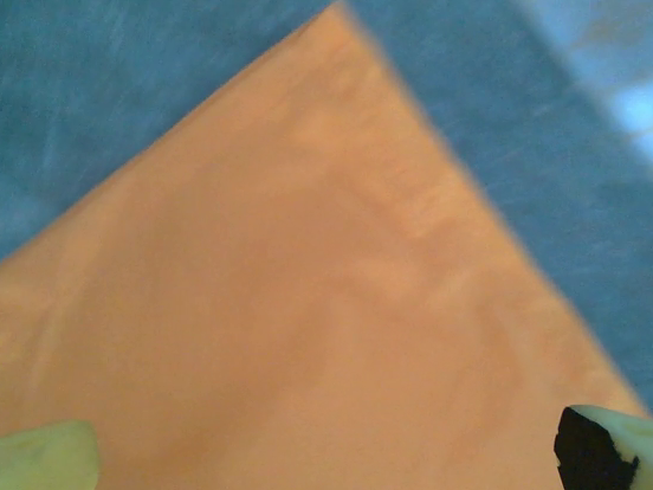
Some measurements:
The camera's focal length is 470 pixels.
| farther of the spot at <596, 205> and the spot at <465, 307> | The spot at <596, 205> |
| measured depth of the spot at <233, 182> | 23 centimeters |
| the spot at <285, 431> distance to camera | 22 centimeters |
| camera depth of the spot at <558, 416> | 31 centimeters |
| 3D dist the spot at <386, 355> to the spot at <465, 307> | 7 centimeters |
| d(the spot at <596, 205>, the spot at <285, 431>) | 38 centimeters |
